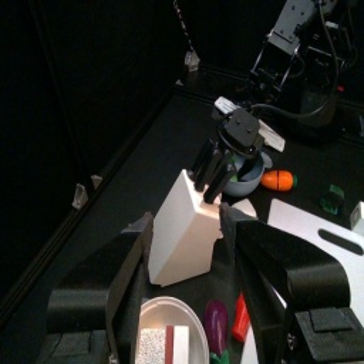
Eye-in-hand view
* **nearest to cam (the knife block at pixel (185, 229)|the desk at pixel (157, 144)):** the knife block
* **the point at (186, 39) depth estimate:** 32.2 inches
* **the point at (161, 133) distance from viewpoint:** 25.0 inches
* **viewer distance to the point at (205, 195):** 11.9 inches
